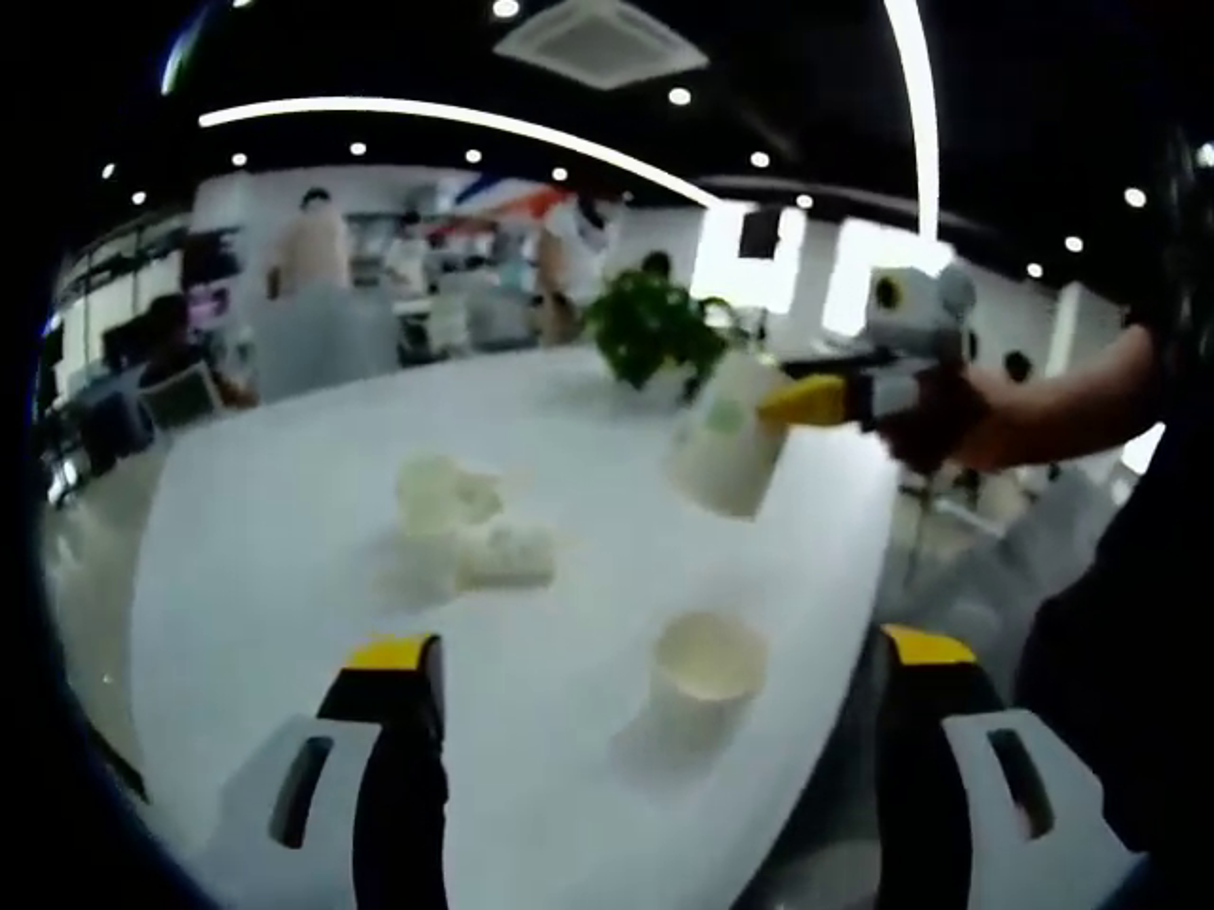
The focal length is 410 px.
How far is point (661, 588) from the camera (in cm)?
40.5
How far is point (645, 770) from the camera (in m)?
0.226
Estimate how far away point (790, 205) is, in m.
4.479
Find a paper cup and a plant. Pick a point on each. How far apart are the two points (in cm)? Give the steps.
Paper cup: pixel (727, 454), depth ≈ 21.6 cm
Plant: pixel (647, 323), depth ≈ 75.6 cm
Offset across the image ≈ 27.7 cm
Depth offset = 75.6 − 21.6 = 54.0 cm
Straight-line distance = √(offset across the image² + depth offset²) = √(27.7² + 54.0²) = 60.7 cm
